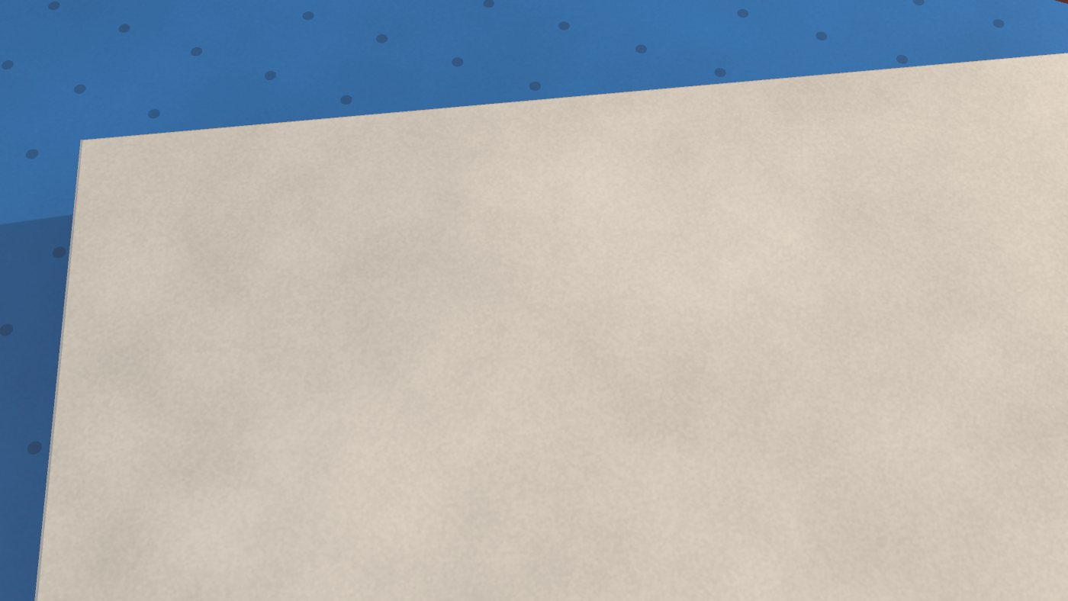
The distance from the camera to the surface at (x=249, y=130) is 204 mm.
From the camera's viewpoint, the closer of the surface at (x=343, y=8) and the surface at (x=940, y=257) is the surface at (x=940, y=257).
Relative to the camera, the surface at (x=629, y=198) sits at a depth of 197 mm.
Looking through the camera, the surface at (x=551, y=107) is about 207 mm away.
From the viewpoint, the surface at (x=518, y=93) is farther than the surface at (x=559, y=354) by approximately 58 mm.
